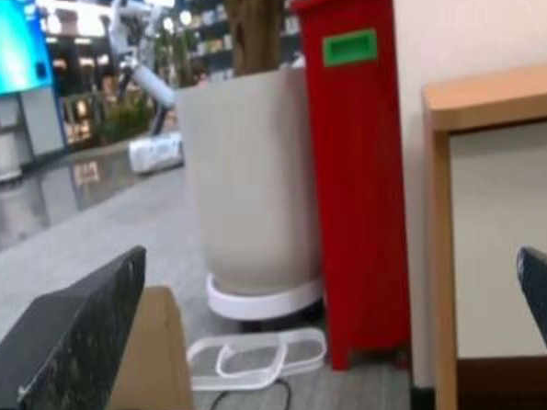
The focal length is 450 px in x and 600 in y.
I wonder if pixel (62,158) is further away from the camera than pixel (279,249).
Yes
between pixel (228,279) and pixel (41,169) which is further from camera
Pixel (41,169)
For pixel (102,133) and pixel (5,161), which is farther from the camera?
Pixel (102,133)
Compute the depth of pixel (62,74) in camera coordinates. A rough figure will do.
Approximately 19 feet
